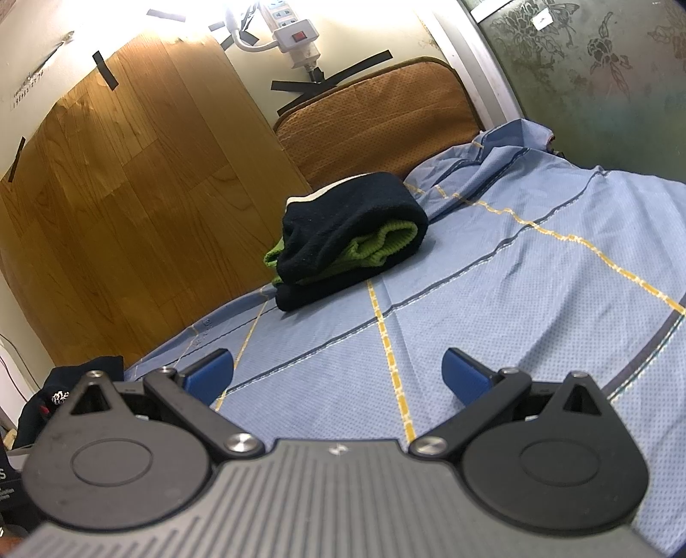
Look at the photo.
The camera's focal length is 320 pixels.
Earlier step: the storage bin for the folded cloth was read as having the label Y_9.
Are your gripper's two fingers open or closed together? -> They are open, with a wide gap between them.
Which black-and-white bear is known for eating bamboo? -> The giant panda
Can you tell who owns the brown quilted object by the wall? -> No, I can't tell who owns it from the photo.
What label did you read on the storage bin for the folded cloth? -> Y_9
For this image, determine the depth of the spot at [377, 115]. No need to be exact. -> roughly 44 centimeters
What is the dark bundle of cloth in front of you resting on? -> It is resting on the blue sheet with yellow and dark lines.
